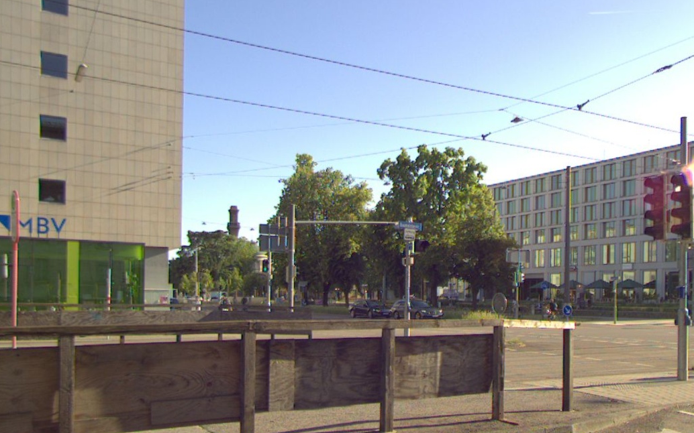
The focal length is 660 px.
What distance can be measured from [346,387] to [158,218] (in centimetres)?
3505

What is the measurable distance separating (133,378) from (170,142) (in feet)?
119

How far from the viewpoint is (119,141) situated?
38882 millimetres

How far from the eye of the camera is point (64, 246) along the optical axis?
1292 inches

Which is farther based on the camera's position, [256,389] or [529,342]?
[529,342]

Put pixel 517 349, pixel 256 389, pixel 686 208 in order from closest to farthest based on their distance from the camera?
pixel 256 389 → pixel 686 208 → pixel 517 349

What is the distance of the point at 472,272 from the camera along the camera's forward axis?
60942 mm

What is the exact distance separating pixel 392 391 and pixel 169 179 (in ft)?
116

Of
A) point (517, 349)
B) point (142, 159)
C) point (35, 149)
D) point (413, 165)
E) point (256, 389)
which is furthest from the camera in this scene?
point (413, 165)

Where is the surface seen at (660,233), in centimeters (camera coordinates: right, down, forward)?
(534, 28, 1101)

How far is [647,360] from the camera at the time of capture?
1429 centimetres

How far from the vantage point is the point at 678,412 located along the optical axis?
773 cm

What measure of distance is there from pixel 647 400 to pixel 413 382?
159 inches

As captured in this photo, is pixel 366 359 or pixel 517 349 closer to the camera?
pixel 366 359

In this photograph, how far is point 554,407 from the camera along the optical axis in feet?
24.9

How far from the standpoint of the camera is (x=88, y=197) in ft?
124

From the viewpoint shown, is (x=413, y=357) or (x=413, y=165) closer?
(x=413, y=357)

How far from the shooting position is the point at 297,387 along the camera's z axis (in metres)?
5.98

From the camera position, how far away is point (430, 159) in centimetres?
6680

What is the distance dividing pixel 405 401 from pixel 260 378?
2.75 metres

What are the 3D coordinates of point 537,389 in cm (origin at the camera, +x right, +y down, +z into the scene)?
(278, 241, 931)

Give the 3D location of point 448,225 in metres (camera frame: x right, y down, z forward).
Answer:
(9.45, 0.81, 60.68)

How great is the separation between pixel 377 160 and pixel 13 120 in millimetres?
37117
